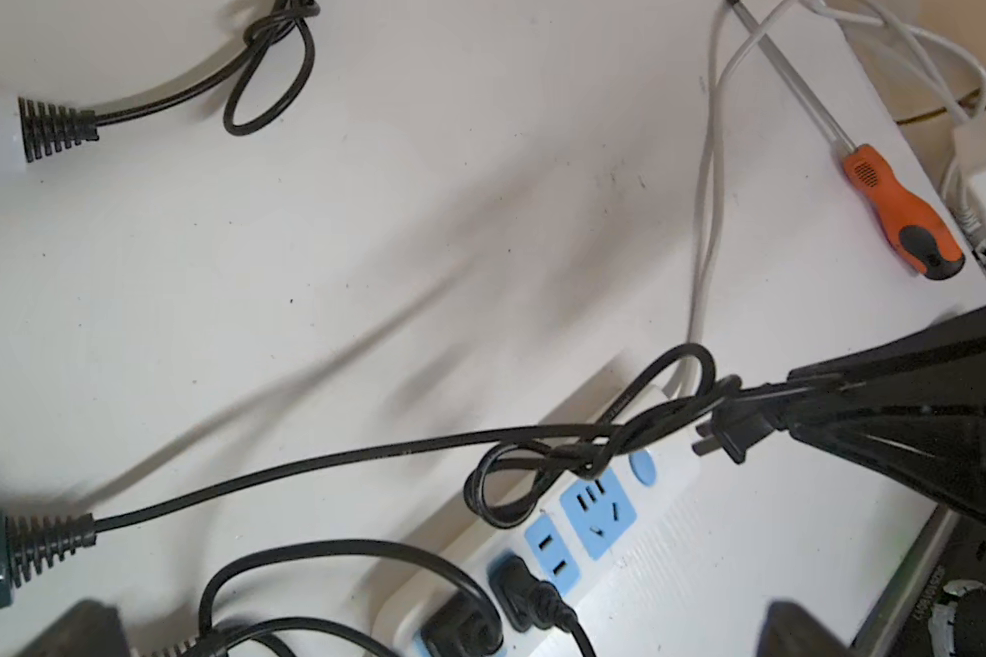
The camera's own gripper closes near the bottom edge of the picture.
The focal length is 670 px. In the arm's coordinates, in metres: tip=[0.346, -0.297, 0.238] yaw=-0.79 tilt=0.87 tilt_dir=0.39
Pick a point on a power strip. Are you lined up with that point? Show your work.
Power strip: pixel (592, 515)
Where the gripper would land if lowered straight down: (233, 540)
Error right in the image: about 0.163 m
Error up in the image: about 0.007 m
Image right, in the arm's axes = (cos(yaw), sin(yaw)) = (cos(-0.79), sin(-0.79)) = (0.704, -0.710)
Image up, in the arm's axes = (-sin(yaw), cos(yaw)) = (0.710, 0.704)
Move = error right * image right + error up * image up = 0.163 * (0.704, -0.710) + 0.007 * (0.710, 0.704) = (0.120, -0.111) m
Target = tip + move = (0.346, -0.297) + (0.120, -0.111) = (0.466, -0.408) m
Distance to move = sqrt(0.120^2 + (-0.111)^2) = 0.163 m
Lined up (within 0.02 m)? 0.163 >= 0.02, so no
